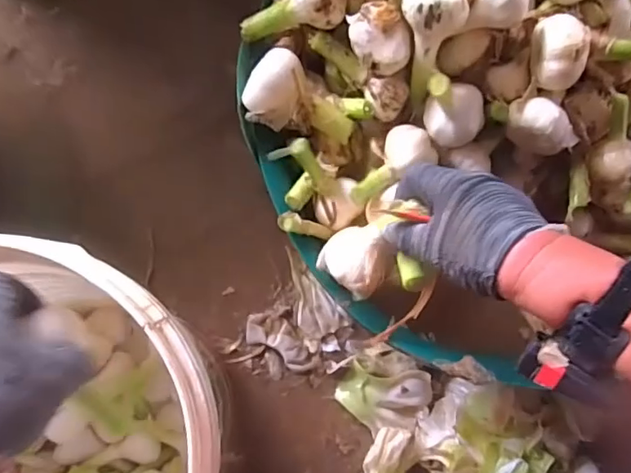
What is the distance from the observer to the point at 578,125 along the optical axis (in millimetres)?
439

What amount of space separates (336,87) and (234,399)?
1.189 ft

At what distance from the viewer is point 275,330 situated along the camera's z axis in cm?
62.2

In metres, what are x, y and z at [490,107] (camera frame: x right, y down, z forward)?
(0.149, -0.106, 0.446)

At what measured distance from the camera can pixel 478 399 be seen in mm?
563

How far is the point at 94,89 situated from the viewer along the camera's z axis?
2.245 ft

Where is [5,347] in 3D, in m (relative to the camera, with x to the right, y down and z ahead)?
(-0.164, 0.061, 0.290)

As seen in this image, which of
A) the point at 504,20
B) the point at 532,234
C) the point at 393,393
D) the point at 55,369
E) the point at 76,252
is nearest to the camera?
the point at 55,369

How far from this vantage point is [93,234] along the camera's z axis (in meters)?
0.649

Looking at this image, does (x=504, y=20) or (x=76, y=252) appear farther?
(x=504, y=20)

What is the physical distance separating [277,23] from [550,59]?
0.229 meters

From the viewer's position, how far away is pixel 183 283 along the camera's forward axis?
2.086 feet

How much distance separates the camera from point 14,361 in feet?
0.918

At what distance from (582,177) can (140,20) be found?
54.1 centimetres

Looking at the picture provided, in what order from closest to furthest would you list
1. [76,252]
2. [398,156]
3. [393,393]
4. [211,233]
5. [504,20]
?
[76,252], [504,20], [398,156], [393,393], [211,233]

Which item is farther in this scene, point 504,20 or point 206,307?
point 206,307

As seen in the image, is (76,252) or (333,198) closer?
(76,252)

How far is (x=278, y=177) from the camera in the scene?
48.6cm

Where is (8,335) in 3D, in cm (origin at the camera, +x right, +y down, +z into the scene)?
(-17.0, 5.8, 30.5)

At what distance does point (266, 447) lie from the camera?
59.5 cm

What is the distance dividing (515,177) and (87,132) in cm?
50.3

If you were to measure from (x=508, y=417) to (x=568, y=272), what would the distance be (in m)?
0.302

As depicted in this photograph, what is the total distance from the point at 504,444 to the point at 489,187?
32.2 centimetres
